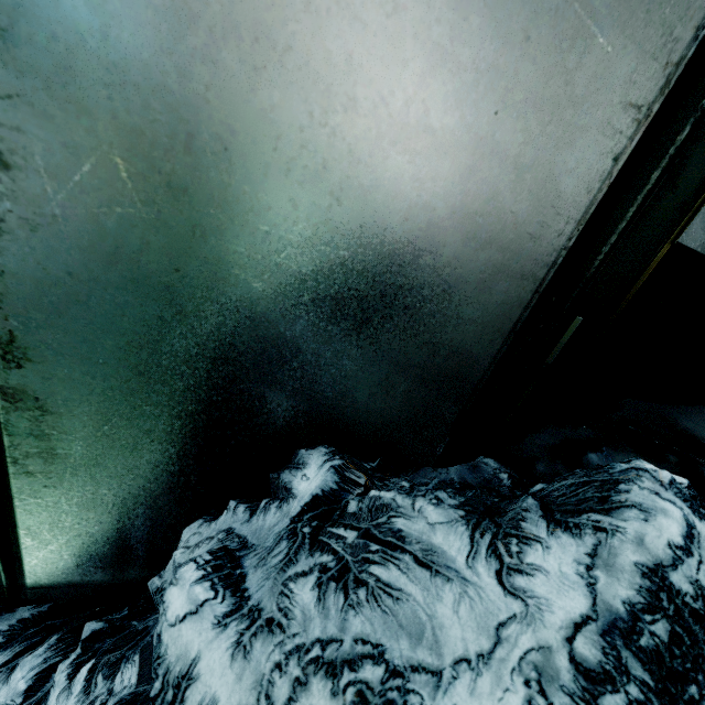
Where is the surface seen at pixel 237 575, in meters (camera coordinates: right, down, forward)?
(-0.27, 0.52, 0.83)

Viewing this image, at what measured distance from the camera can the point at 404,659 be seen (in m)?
0.54

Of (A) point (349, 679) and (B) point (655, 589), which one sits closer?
(A) point (349, 679)

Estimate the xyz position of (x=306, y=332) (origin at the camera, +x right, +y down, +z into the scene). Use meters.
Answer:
(-0.15, -0.06, 1.12)

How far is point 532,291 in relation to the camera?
1240 millimetres

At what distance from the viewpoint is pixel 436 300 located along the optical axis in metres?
1.17

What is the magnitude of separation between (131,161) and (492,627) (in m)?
1.14

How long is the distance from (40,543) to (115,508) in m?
0.32

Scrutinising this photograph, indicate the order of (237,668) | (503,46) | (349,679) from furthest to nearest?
(503,46) > (237,668) > (349,679)

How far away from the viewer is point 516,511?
76 centimetres

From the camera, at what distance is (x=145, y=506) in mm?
1363

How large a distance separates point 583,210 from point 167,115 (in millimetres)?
1184

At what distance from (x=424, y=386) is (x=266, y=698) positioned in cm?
100

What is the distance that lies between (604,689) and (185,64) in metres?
1.28

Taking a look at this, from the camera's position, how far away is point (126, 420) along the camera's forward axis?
44.8 inches

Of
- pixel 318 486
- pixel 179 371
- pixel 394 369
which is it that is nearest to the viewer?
pixel 179 371

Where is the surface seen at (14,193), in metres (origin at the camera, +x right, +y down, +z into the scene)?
(-0.74, -0.35, 0.77)

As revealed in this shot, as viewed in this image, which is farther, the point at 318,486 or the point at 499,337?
the point at 499,337

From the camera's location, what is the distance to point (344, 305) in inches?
43.3

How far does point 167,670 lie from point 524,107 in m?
1.49

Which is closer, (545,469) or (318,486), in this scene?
(318,486)

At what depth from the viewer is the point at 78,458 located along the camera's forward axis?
3.85 feet

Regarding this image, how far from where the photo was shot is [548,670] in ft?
1.63
